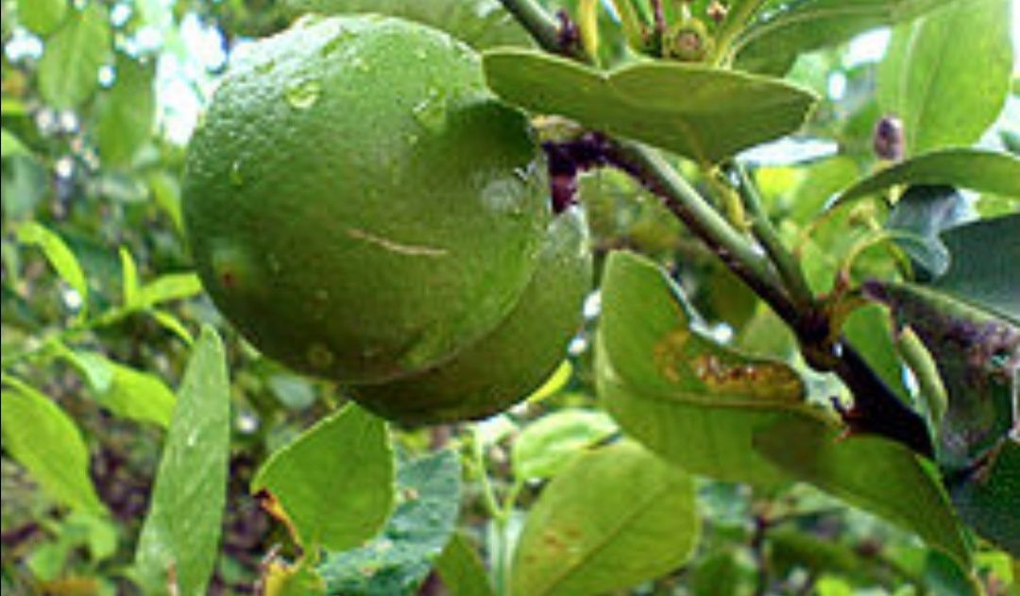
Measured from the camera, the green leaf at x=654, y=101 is 36.5 cm away.
